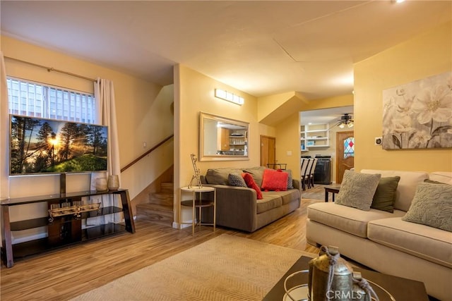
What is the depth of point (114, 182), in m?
3.41
